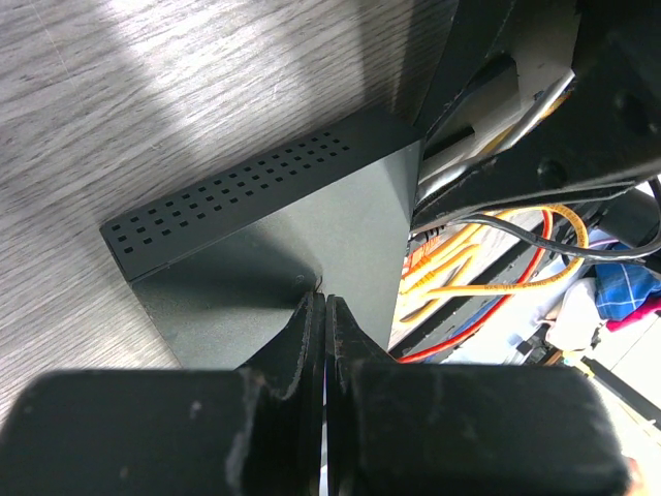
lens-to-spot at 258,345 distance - 5.8 inches.
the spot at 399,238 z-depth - 6.4 inches.
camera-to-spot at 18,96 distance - 3.1 inches.
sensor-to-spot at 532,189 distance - 4.2 inches.
